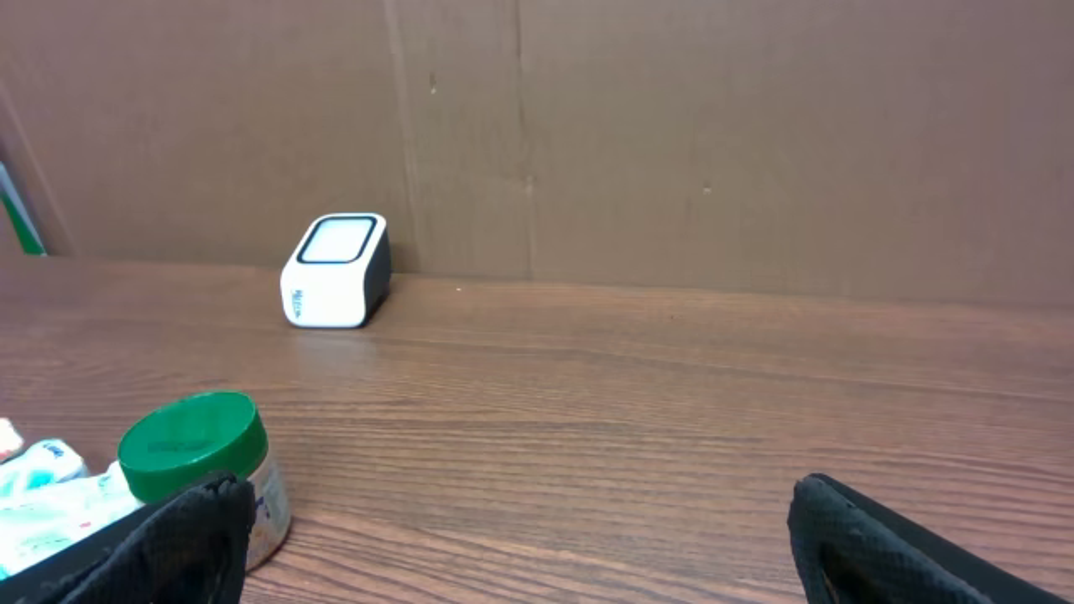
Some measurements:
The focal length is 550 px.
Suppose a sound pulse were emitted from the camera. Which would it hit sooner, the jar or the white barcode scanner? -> the jar
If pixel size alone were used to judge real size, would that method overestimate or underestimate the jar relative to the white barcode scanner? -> overestimate
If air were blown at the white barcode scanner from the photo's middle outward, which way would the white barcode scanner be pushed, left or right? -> left
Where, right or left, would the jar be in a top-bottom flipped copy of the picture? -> left
